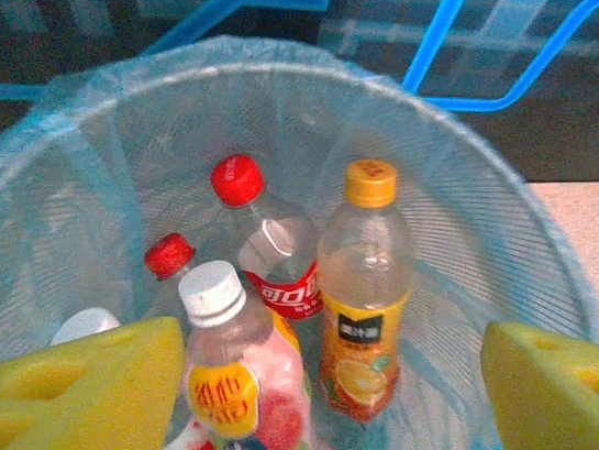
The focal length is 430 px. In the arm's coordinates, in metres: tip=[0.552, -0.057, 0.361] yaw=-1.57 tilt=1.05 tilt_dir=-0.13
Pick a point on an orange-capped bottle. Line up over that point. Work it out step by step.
Orange-capped bottle: pixel (366, 285)
Going straight down, the gripper lands at: (265, 405)
Error right in the picture ≈ 0.056 m
Error up in the picture ≈ 0.069 m
Picture right, in the arm's axes = (cos(yaw), sin(yaw)) = (cos(-1.57), sin(-1.57)) = (0.001, -1.000)
Picture up, in the arm's axes = (-sin(yaw), cos(yaw)) = (1.000, 0.001)
Move = error right × picture right + error up × picture up = 0.056 × (0.001, -1.000) + 0.069 × (1.000, 0.001) = (0.069, -0.056) m
New position = tip + move = (0.552, -0.057) + (0.069, -0.056) = (0.621, -0.113) m
Distance to move = √(0.069² + (-0.056)²) = 0.089 m
Already lined up (within 0.02 m)? 0.089 ≥ 0.02, so no
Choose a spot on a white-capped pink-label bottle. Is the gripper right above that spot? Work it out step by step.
White-capped pink-label bottle: pixel (232, 362)
Going straight down, the gripper lands at: (265, 405)
Error right in the picture ≈ -0.020 m
Error up in the picture ≈ 0.018 m
Picture right, in the arm's axes = (cos(yaw), sin(yaw)) = (cos(-1.57), sin(-1.57)) = (0.001, -1.000)
Picture up, in the arm's axes = (-sin(yaw), cos(yaw)) = (1.000, 0.001)
Move = error right × picture right + error up × picture up = -0.020 × (0.001, -1.000) + 0.018 × (1.000, 0.001) = (0.018, 0.020) m
New position = tip + move = (0.552, -0.057) + (0.018, 0.020) = (0.570, -0.037) m
Distance to move = √(0.018² + 0.020²) = 0.027 m
Lined up (within 0.02 m)? 0.027 ≥ 0.02, so no
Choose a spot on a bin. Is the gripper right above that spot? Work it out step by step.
Bin: pixel (468, 197)
Going straight down, the gripper lands at: (265, 405)
Error right in the picture ≈ 0.094 m
Error up in the picture ≈ 0.098 m
Picture right, in the arm's axes = (cos(yaw), sin(yaw)) = (cos(-1.57), sin(-1.57)) = (0.001, -1.000)
Picture up, in the arm's axes = (-sin(yaw), cos(yaw)) = (1.000, 0.001)
Move = error right × picture right + error up × picture up = 0.094 × (0.001, -1.000) + 0.098 × (1.000, 0.001) = (0.098, -0.094) m
New position = tip + move = (0.552, -0.057) + (0.098, -0.094) = (0.650, -0.151) m
Distance to move = √(0.098² + (-0.094)²) = 0.136 m
Lined up (within 0.02 m)? 0.136 ≥ 0.02, so no
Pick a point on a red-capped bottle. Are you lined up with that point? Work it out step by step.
Red-capped bottle: pixel (262, 241)
Going straight down, the gripper lands at: (265, 405)
Error right in the picture ≈ -0.009 m
Error up in the picture ≈ 0.103 m
Picture right, in the arm's axes = (cos(yaw), sin(yaw)) = (cos(-1.57), sin(-1.57)) = (0.001, -1.000)
Picture up, in the arm's axes = (-sin(yaw), cos(yaw)) = (1.000, 0.001)
Move = error right × picture right + error up × picture up = -0.009 × (0.001, -1.000) + 0.103 × (1.000, 0.001) = (0.103, 0.009) m
New position = tip + move = (0.552, -0.057) + (0.103, 0.009) = (0.655, -0.048) m
Distance to move = √(0.103² + 0.009²) = 0.103 m
Lined up (within 0.02 m)? 0.103 ≥ 0.02, so no
